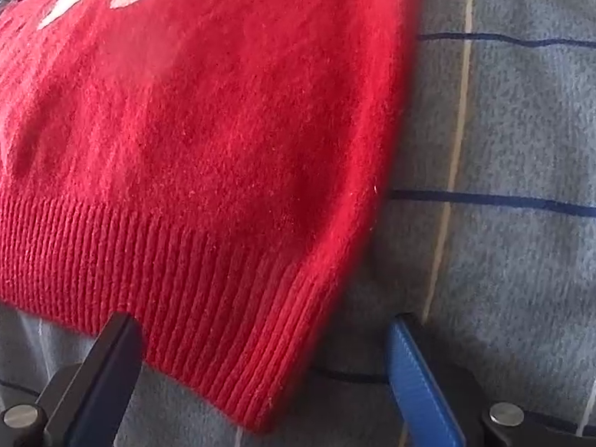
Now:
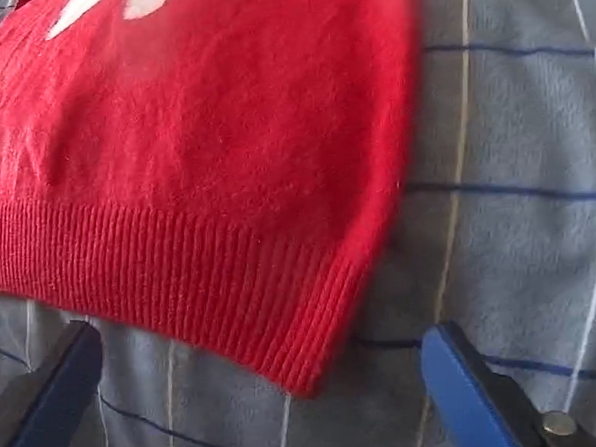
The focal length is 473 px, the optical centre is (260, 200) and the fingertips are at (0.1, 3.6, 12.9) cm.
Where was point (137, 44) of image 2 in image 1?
[117, 32]
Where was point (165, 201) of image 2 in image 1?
[121, 197]
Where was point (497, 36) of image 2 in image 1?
[506, 24]
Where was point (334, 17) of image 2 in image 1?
[322, 0]
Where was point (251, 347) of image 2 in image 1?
[200, 368]
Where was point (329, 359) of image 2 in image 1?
[284, 389]
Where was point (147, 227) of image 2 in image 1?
[101, 225]
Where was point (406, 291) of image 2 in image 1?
[382, 319]
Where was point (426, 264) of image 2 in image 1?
[407, 288]
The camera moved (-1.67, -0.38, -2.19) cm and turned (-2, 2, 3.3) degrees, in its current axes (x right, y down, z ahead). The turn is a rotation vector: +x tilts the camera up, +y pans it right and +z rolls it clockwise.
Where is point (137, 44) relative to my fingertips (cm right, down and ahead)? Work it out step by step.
Same point in image 1: (117, 32)
Lens distortion: too large to triangulate
Depth by eye ≈ 21.8 cm
Right of the camera ≈ -6.0 cm
Down from the camera ≈ -7.7 cm
Offset = (right, down, depth) - fingertips = (-6.0, -7.7, 21.8) - (0.1, 3.6, 12.9) = (-6.1, -11.3, 8.9) cm
If I closed now, would that point be between the fingertips? no
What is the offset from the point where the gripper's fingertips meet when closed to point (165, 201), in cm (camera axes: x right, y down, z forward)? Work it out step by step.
Same point in image 1: (121, 197)
Lens distortion: small
With the camera's turn undone = (121, 197) rotated by (2, -2, -3.3) degrees = (102, 189)
Disparity in x = 102 - 165 = -63 px
Pixels from centre = 102 - 260 = -158 px
Depth = (focal length × move right - pixels from centre × move ahead) / disparity = (473 × (-1.67) - (-158) × (-2.19)) / (-63) = (-789.91 - 346.02) / (-63) = -1135.93 / (-63) = 18.0 cm
Right of the camera = (x - centre x) × depth / focal length = (165 - 260) × 18.0 / 473 = -3.6 cm
Down from the camera = (y - centre y) × depth / focal length = (201 - 200) × 18.0 / 473 = 0.0 cm
Offset = (right, down, depth) - fingertips = (-3.6, 0.0, 18.0) - (0.1, 3.6, 12.9) = (-3.7, -3.6, 5.1) cm
If I closed now, would that point be between the fingertips? no
